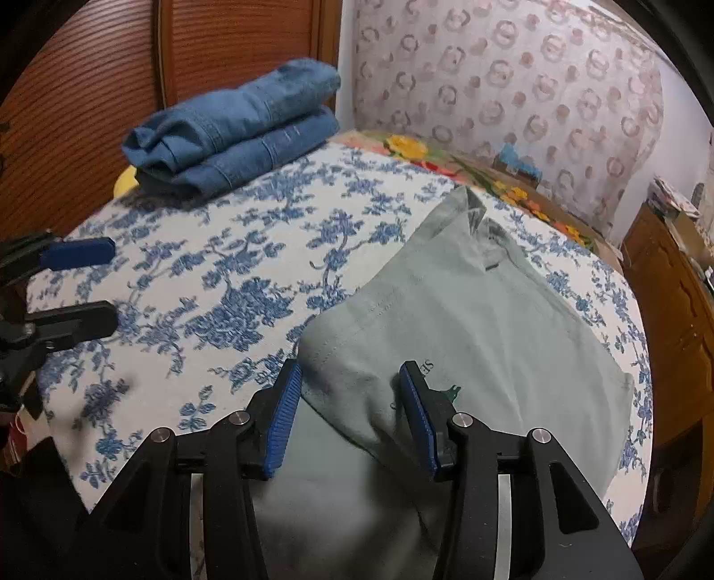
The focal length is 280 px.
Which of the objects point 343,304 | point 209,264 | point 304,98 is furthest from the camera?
point 304,98

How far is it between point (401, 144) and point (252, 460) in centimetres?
136.1

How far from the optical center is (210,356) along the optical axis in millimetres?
145

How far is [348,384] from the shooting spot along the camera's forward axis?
4.61 inches

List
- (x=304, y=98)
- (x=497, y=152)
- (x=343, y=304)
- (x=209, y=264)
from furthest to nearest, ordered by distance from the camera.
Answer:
(x=497, y=152), (x=304, y=98), (x=209, y=264), (x=343, y=304)

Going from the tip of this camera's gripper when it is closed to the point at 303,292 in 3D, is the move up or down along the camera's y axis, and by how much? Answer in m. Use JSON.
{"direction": "up", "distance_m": 0.039}

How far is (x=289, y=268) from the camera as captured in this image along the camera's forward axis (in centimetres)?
19.5

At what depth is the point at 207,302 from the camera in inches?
6.71

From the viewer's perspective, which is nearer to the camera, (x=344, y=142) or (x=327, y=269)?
(x=327, y=269)

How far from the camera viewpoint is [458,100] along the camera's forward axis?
1433mm

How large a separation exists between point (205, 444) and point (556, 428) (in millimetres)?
187

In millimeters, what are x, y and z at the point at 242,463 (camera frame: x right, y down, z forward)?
(-29, 45, 60)

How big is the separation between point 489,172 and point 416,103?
0.977m

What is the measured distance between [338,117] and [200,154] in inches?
85.24

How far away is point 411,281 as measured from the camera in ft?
0.513

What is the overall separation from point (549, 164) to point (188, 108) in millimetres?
2026

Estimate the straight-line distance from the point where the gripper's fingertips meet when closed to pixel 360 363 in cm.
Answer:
1.1

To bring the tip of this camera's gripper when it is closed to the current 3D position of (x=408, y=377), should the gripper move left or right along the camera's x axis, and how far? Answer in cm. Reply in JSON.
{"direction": "right", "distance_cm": 2.2}

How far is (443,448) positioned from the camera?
2.62 inches

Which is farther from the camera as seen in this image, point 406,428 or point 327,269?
point 327,269

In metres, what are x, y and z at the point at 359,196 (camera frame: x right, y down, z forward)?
(0.010, -0.101, 0.267)

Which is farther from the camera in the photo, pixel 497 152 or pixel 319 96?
pixel 497 152

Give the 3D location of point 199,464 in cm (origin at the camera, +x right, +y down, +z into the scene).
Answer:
(-4.4, 4.9, 6.0)

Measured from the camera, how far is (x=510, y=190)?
3.278 feet

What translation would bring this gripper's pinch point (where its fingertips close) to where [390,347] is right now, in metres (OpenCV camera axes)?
(0.019, -0.012, 0.001)

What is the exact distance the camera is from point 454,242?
17.6 cm

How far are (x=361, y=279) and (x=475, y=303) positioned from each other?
7.9 cm
